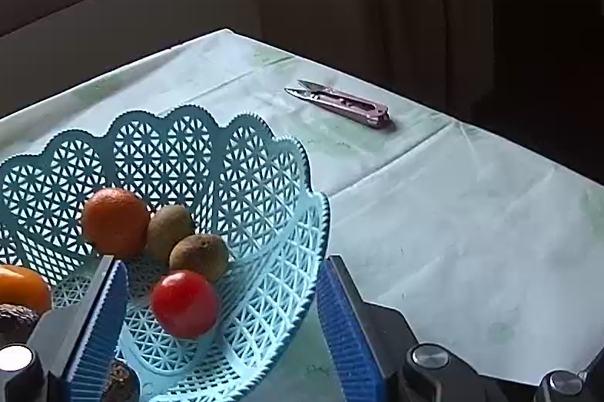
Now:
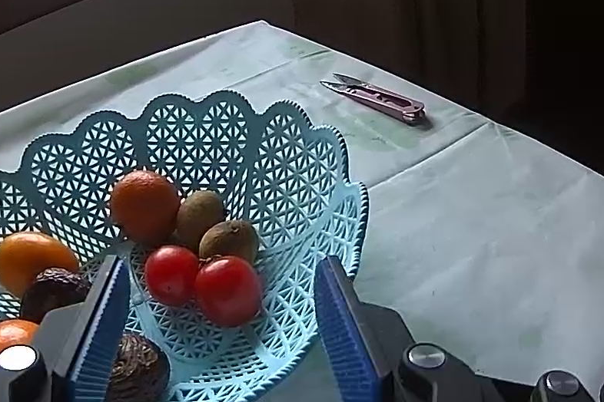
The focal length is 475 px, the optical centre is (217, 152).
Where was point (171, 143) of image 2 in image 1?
[138, 158]
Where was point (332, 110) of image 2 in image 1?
[297, 117]
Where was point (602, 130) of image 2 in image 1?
[574, 118]
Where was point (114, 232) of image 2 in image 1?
[86, 250]
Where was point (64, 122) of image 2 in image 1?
[32, 142]
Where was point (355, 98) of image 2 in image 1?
[319, 104]
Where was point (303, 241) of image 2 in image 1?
[271, 251]
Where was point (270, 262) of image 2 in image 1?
[240, 273]
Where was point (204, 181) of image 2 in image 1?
[172, 195]
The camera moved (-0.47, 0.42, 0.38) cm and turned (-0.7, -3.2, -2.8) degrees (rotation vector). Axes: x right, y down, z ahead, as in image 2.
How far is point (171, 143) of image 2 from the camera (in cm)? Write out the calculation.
Match in image 1: (138, 158)
Lens distortion: small
Without the rotation = (138, 158) rotated by (0.7, 3.2, 2.8) degrees = (165, 149)
Shift in x = 165 - 171 = -6 px, too small to triangulate
Depth by eye ~ 27.7 cm
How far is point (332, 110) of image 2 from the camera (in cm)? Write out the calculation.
Match in image 1: (297, 117)
Lens distortion: small
Without the rotation = (297, 117) rotated by (0.7, 3.2, 2.8) degrees = (326, 115)
Shift in x = 326 - 332 = -6 px, too small to triangulate
Depth by eye ~ 33.3 cm
